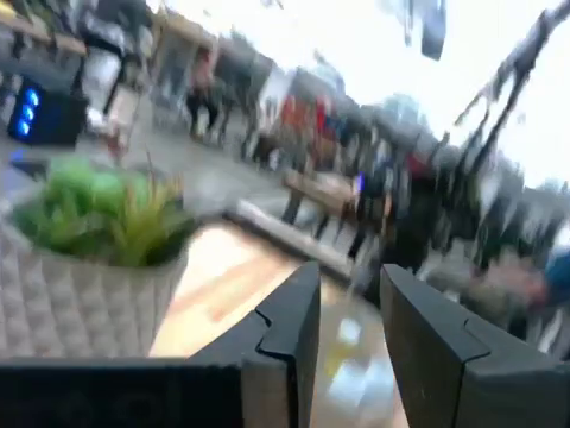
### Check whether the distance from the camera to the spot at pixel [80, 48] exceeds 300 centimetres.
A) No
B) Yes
B

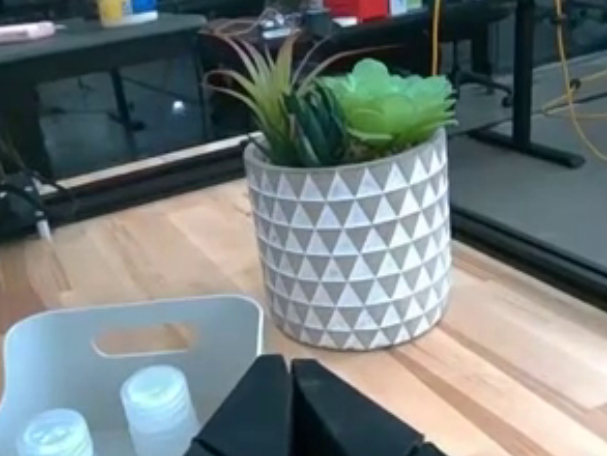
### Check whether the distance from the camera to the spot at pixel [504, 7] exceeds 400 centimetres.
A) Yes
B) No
B

